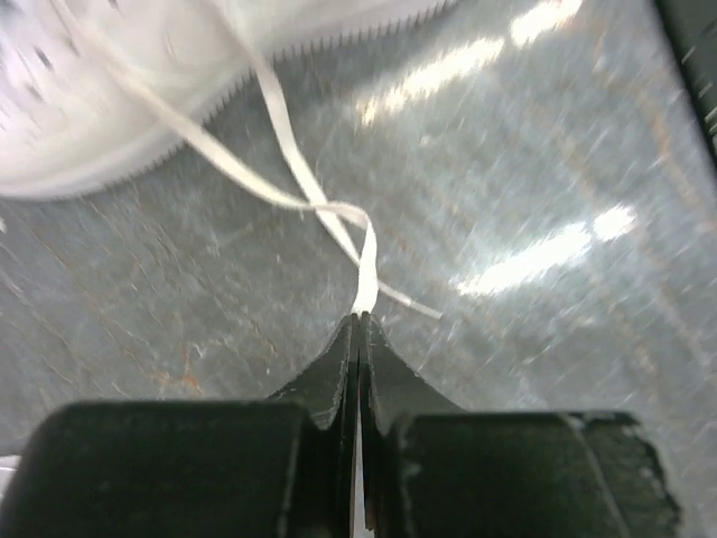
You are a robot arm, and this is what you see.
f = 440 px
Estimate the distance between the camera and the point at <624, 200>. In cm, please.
22.3 cm.
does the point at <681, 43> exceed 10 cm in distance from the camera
Yes.
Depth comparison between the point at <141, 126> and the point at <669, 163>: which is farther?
The point at <669, 163>.
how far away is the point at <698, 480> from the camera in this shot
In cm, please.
24.2 cm.
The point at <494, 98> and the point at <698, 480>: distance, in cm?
23.7 cm.
